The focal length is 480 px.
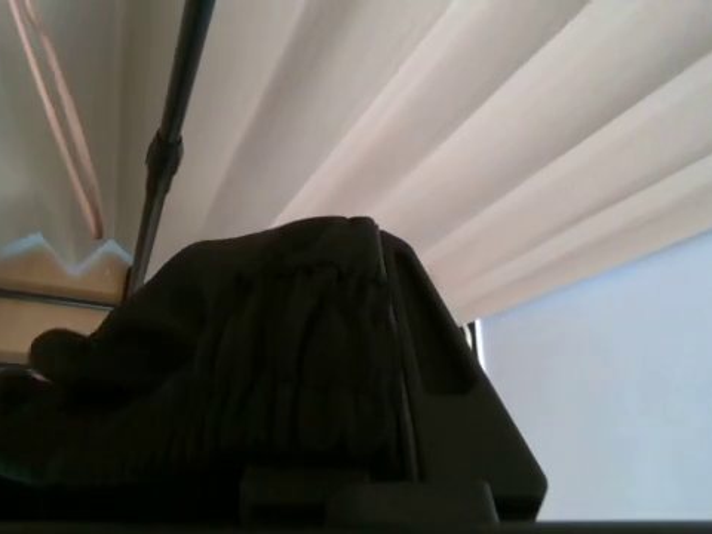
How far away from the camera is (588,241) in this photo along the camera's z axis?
106.4 centimetres

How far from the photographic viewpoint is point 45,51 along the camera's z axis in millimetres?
571

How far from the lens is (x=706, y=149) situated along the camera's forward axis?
2.591 feet

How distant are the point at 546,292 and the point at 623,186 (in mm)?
471

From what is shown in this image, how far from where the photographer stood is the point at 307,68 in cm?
66.9

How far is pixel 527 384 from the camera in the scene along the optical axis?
52.46 inches

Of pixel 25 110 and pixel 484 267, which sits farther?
pixel 484 267

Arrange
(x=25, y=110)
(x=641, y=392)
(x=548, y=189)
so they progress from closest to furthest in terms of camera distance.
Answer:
(x=25, y=110), (x=548, y=189), (x=641, y=392)

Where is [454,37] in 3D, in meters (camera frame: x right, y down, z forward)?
(0.123, -0.286, 0.608)

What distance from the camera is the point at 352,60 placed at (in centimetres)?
62.6

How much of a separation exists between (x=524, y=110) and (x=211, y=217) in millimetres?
699

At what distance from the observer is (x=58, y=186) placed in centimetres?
83.1

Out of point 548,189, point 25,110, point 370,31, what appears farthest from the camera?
point 548,189

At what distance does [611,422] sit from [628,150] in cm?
63.0

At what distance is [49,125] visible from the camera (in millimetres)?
707

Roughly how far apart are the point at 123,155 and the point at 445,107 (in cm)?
56.9

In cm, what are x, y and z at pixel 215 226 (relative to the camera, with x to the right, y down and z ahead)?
(-32.4, -9.5, 110.4)

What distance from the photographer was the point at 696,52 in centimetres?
62.5

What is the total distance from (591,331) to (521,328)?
0.22m

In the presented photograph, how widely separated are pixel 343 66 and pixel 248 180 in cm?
35.4

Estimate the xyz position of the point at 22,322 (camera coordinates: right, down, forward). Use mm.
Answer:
(-765, 128, 1059)

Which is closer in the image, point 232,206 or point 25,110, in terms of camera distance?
point 25,110

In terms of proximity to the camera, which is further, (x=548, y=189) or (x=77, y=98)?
(x=548, y=189)
